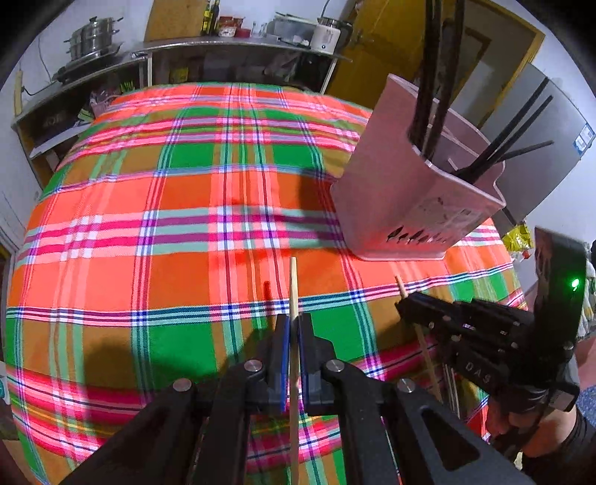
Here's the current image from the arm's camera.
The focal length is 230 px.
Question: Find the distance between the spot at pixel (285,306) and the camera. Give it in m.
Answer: 0.159 m

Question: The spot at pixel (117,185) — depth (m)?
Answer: 0.160 m

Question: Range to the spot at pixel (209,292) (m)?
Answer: 0.146 m

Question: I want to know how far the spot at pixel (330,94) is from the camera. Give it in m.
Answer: 1.262 m

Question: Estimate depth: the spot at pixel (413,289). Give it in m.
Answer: 0.203 m

